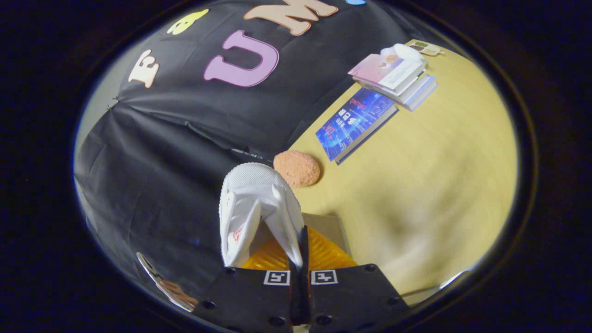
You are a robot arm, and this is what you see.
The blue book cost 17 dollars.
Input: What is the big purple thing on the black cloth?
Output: A letter U
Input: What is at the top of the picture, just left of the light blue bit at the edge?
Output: A peach-coloured letter M
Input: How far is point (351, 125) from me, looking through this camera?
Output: 0.410 m
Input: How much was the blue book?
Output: 17 dollars
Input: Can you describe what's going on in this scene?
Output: A gripper reaches in from the bottom, with a white cloth-like item at its jaws. Beyond it is a pale yellow tabletop with a blue book, a small stack of things and a rough, pinkish-orange lump. Black cloth covers the left side, with colourful letters on it.
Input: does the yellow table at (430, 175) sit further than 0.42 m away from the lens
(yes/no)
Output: no
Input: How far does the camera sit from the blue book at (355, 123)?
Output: 0.400 m
